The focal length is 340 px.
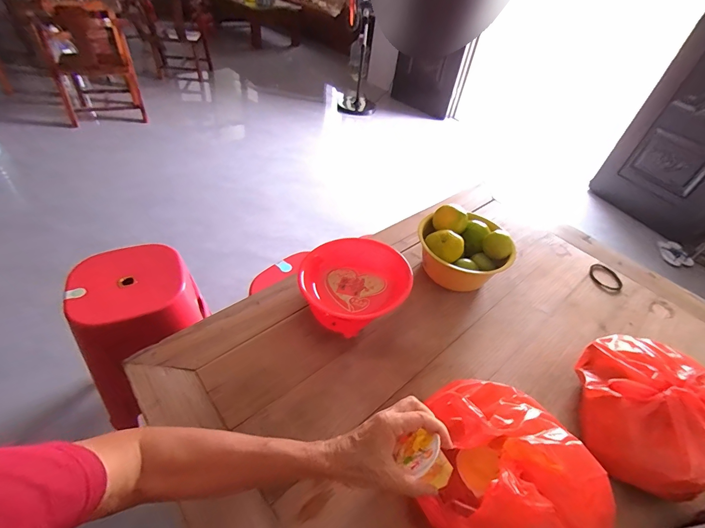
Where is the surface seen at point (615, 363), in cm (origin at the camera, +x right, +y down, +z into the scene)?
(38.3, 14.6, 50.0)

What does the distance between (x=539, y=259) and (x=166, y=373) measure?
771 millimetres

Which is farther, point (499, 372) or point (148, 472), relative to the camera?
point (499, 372)

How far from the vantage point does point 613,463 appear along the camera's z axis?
0.443m

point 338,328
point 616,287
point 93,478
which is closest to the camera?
point 93,478

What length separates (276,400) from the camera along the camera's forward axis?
507 mm

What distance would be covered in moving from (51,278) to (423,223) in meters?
1.795

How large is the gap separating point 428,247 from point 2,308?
1.939m

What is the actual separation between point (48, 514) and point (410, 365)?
44.9 centimetres

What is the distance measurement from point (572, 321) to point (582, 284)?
0.120 m

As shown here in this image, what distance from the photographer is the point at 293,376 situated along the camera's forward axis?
0.535 meters

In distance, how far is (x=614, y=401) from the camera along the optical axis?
1.493ft

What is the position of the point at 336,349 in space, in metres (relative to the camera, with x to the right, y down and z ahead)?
(-0.027, 0.143, 0.572)

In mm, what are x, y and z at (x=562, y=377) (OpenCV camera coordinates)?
(345, 188, 565)

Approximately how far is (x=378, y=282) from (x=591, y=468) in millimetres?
381

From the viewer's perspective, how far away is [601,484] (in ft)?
1.282

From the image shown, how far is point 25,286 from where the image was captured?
158.8cm

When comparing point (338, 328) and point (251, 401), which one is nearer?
point (251, 401)

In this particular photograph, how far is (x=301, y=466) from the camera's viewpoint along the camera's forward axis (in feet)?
1.115

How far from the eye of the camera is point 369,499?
1.400 feet

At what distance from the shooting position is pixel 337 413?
0.500 m

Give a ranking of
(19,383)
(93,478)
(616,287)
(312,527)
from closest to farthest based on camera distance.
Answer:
(93,478) < (312,527) < (616,287) < (19,383)
